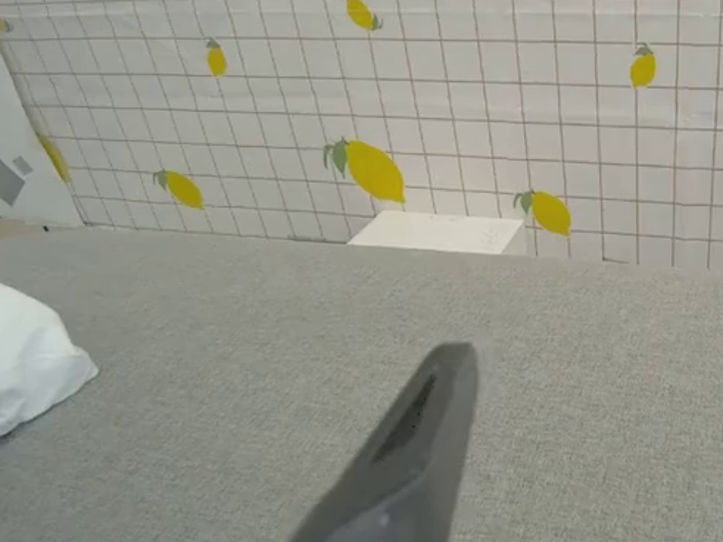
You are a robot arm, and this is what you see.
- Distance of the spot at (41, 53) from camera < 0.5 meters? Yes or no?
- no
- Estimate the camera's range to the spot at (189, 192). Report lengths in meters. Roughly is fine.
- roughly 1.29 meters
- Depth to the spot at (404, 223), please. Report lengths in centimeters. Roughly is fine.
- roughly 109 centimeters
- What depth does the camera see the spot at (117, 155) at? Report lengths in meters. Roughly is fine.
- roughly 1.32 meters
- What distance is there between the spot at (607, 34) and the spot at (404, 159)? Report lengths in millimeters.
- roughly 344 millimeters
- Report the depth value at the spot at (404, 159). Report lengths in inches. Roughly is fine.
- roughly 42 inches
